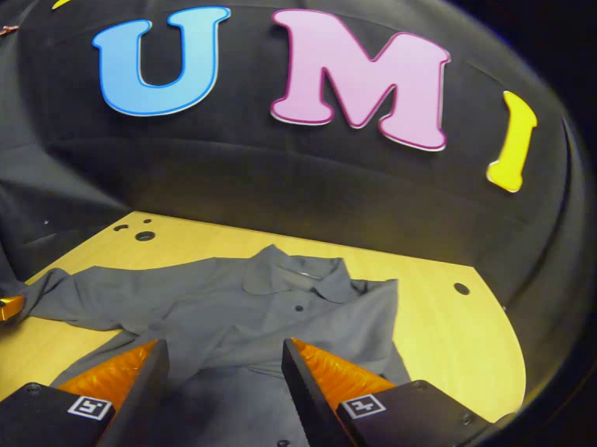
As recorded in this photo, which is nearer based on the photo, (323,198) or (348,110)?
(348,110)

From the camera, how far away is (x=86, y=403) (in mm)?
40

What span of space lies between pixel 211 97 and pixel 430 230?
627mm

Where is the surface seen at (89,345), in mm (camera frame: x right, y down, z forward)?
(-287, 204, 227)

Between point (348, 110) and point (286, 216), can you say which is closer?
point (348, 110)

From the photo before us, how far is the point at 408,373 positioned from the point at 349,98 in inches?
21.10

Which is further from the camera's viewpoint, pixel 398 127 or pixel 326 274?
pixel 326 274

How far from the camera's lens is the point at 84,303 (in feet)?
0.932

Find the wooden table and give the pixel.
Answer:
(457, 325)

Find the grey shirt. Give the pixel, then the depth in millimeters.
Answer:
(223, 317), 362 millimeters

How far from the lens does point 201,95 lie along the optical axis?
41.4cm

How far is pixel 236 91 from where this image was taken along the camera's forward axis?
1.384 ft

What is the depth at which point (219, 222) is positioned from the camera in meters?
0.644

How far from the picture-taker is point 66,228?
19.18 inches

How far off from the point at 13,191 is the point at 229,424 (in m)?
0.759

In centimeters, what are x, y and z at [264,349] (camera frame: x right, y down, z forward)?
(-3.4, 18.3, 28.4)

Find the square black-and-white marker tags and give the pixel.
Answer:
(89,407)

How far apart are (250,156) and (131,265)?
0.371m

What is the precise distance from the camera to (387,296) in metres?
0.410

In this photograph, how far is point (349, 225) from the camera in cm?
62.4
